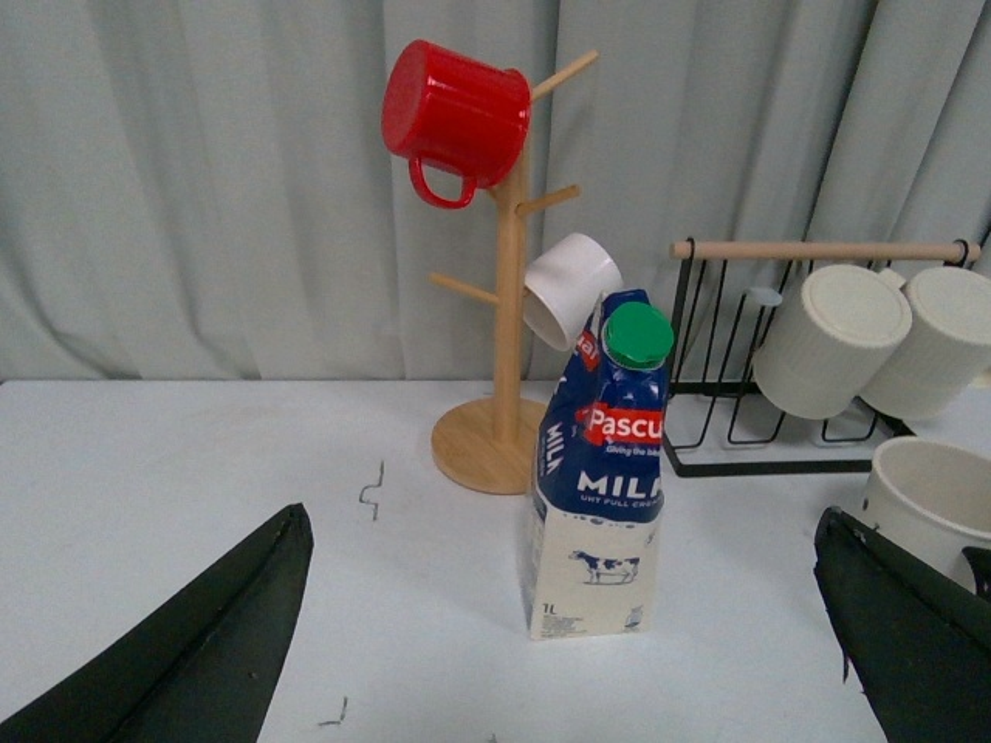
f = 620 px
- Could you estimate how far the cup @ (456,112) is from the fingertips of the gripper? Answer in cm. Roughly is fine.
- Around 30cm.
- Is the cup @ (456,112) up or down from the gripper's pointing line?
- Up.
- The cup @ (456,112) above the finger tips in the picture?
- Yes.
